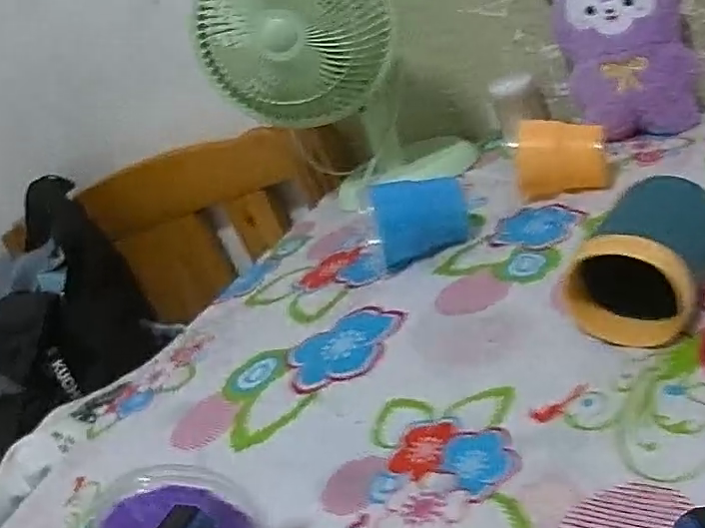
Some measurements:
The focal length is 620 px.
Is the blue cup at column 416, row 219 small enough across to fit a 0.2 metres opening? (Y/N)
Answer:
Y
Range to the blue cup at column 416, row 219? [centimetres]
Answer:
46.2 centimetres
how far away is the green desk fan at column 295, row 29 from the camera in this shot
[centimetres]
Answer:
51.0 centimetres
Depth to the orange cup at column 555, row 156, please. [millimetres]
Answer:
474 millimetres
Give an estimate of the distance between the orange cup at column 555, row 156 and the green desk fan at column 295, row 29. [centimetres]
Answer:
27.3 centimetres
